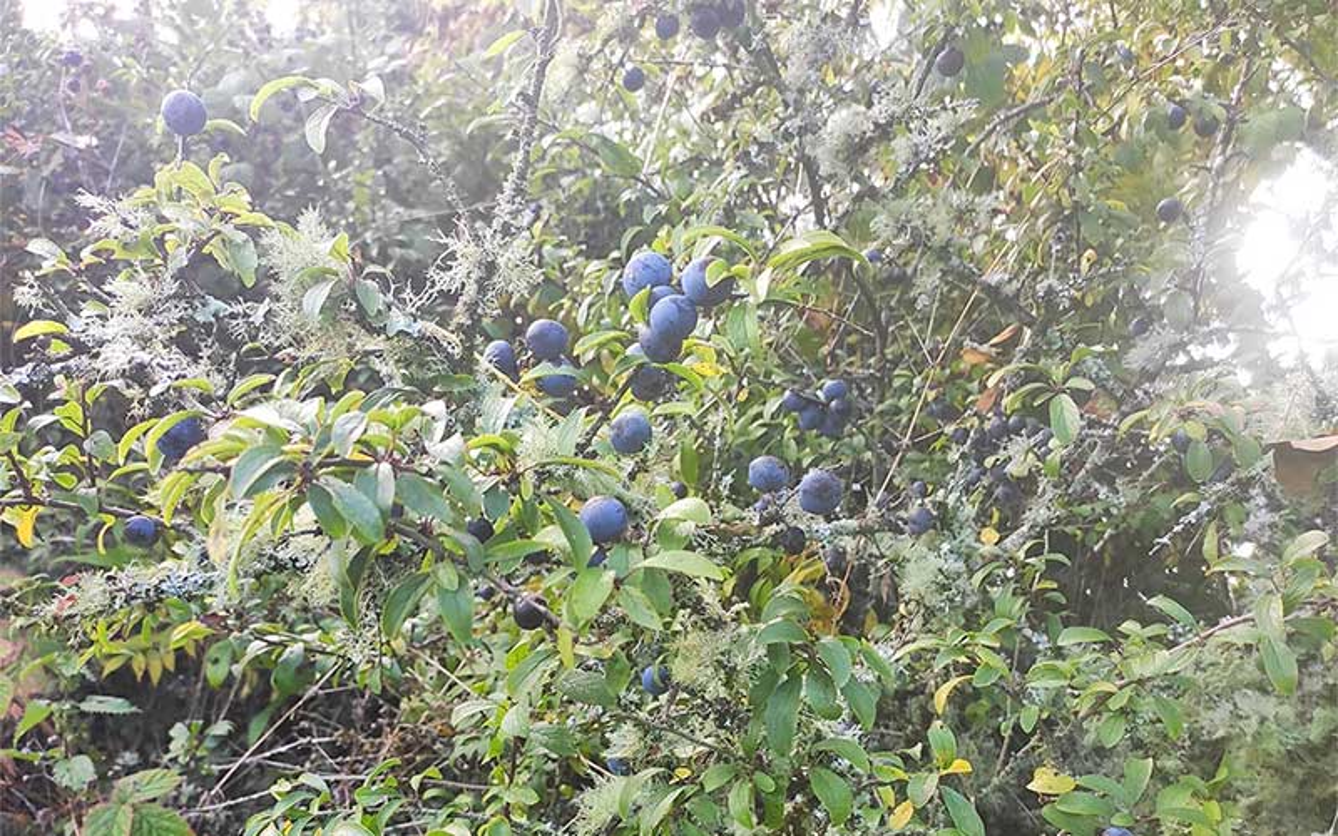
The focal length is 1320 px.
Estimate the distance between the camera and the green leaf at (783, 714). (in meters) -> 0.414m
